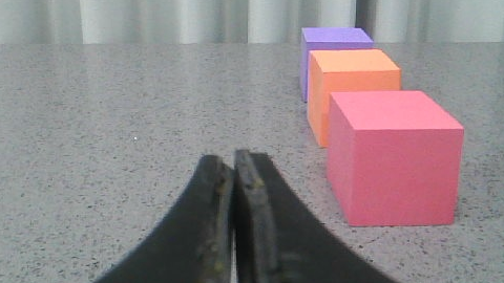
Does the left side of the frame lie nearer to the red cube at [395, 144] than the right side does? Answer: no
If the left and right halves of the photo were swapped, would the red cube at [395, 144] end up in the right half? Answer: no
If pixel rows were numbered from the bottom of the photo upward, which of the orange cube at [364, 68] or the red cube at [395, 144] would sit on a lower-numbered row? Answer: the red cube
